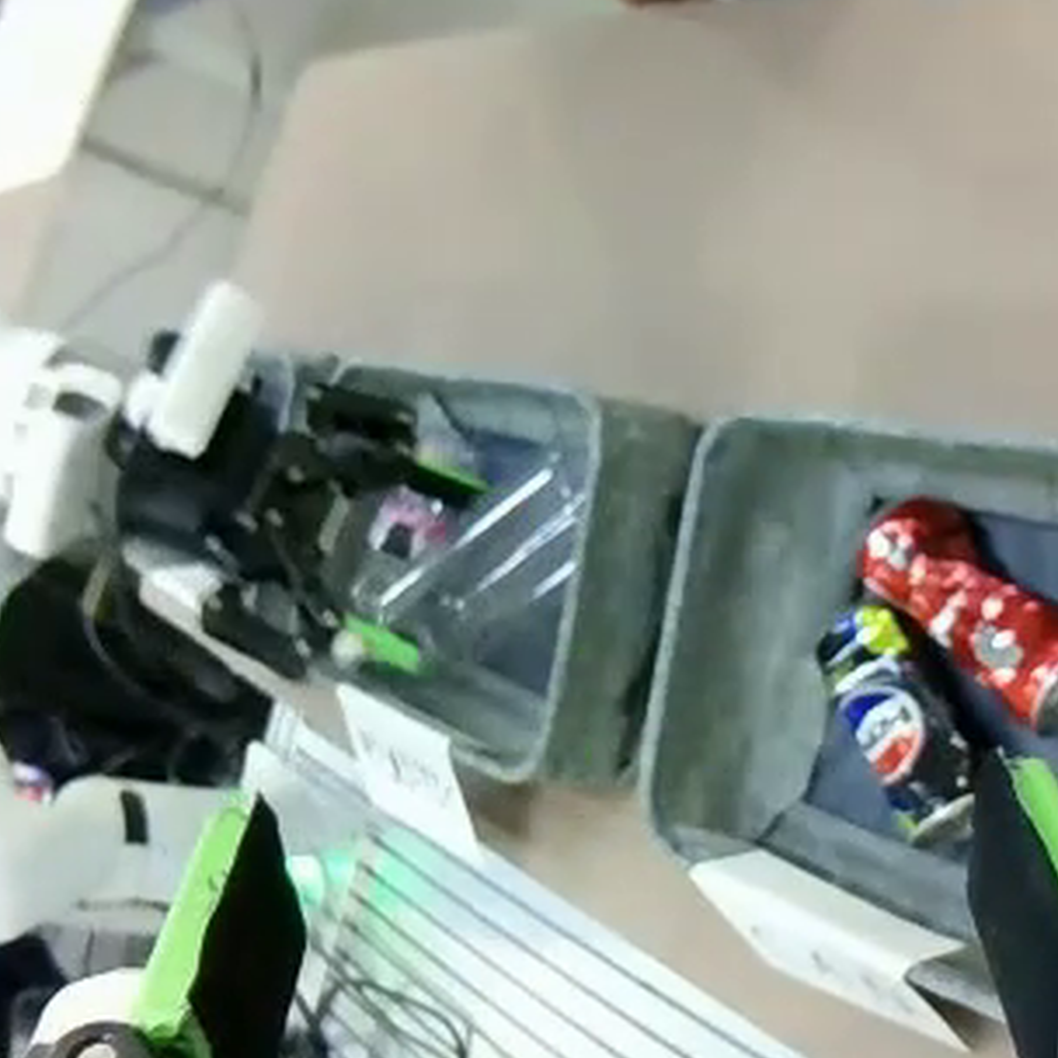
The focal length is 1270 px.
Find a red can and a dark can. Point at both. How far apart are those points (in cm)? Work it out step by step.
Red can: at (1052, 669), depth ≈ 50.4 cm
Dark can: at (899, 718), depth ≈ 55.6 cm
Offset in the image plane ≈ 6.0 cm
Depth offset = 55.6 - 50.4 = 5.2 cm
Total distance = sqrt(offset in the image plane^2 + depth offset^2) = sqrt(6.0^2 + 5.2^2) = 7.9 cm
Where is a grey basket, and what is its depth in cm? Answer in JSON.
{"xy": [628, 450], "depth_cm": 67.4}
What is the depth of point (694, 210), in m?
0.804
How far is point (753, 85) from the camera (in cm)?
78.8
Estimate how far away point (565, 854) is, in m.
0.764
